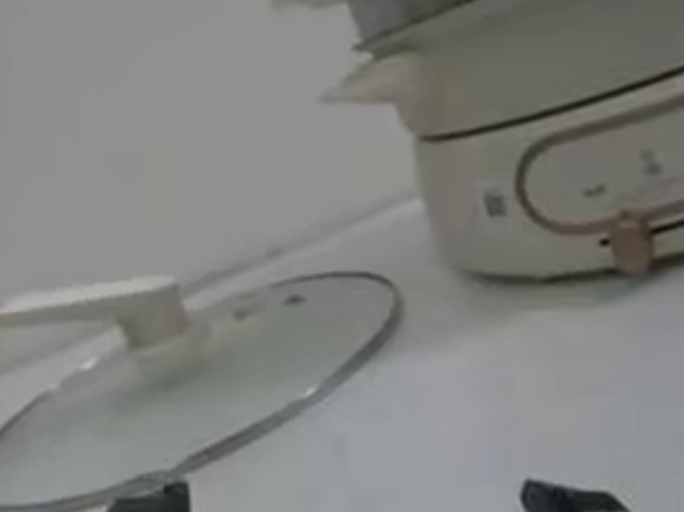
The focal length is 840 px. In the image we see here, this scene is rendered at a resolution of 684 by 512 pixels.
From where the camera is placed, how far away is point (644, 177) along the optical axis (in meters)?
0.385

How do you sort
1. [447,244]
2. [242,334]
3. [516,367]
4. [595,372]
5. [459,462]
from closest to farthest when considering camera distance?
[459,462] → [595,372] → [516,367] → [447,244] → [242,334]

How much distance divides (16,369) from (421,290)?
42.3cm

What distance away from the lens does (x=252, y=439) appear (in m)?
0.401

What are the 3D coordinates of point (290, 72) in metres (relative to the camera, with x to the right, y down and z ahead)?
(-0.047, -0.162, 0.759)

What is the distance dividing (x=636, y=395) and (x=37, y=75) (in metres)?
0.583

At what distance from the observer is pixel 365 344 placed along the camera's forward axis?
0.455m

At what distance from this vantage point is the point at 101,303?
50.2 cm

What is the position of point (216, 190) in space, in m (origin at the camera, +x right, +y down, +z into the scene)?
(-0.115, -0.058, 0.765)

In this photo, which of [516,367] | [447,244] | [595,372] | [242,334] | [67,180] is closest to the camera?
[595,372]

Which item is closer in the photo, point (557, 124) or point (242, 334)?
point (557, 124)

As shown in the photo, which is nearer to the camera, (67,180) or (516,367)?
(516,367)

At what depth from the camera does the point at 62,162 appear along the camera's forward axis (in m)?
0.732

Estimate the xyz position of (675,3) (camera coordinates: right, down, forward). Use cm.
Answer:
(14.0, -10.6, 36.4)

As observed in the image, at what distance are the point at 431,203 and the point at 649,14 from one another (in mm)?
164

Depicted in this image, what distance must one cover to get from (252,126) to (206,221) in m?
0.095

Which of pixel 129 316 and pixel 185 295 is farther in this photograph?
pixel 185 295

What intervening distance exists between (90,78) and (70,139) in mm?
56

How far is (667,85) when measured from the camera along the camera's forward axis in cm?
37.2

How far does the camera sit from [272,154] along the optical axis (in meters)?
0.770

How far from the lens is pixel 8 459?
19.75 inches

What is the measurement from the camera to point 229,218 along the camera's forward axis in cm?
77.3

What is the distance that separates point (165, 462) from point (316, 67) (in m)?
0.453
